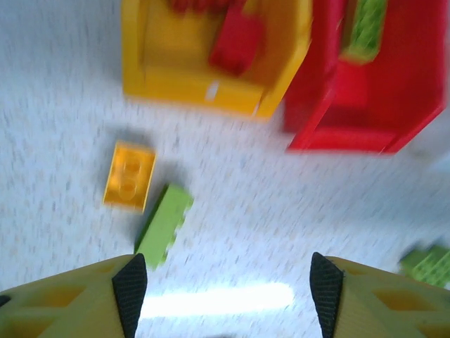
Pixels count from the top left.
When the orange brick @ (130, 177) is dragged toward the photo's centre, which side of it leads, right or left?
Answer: right
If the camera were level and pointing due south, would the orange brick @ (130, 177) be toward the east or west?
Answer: east
